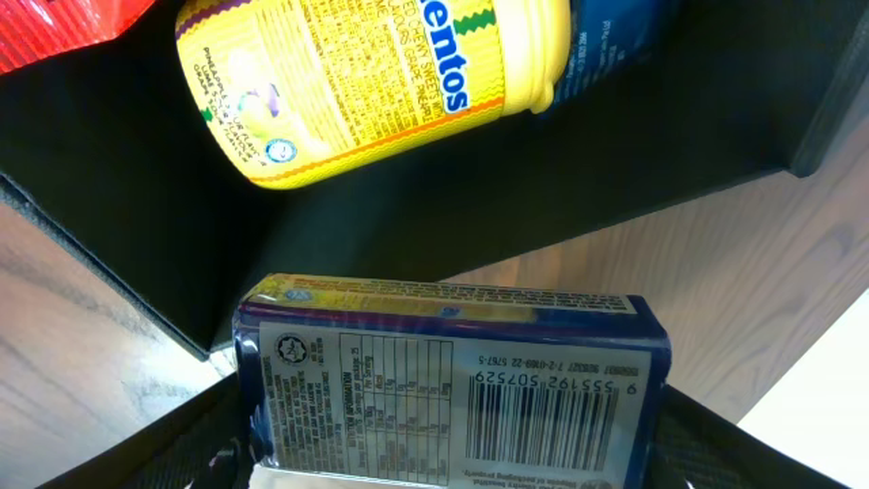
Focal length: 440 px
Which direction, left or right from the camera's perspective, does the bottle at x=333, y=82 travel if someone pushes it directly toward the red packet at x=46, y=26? left
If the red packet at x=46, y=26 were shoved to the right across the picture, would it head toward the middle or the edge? the middle
